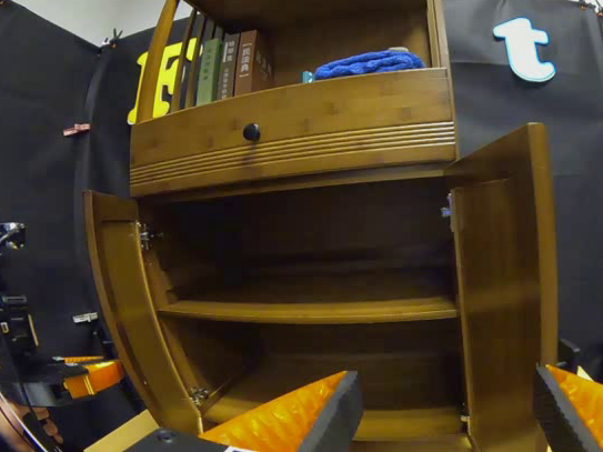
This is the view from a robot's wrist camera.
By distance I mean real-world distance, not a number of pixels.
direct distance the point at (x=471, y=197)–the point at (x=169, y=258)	21.7in
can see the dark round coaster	N
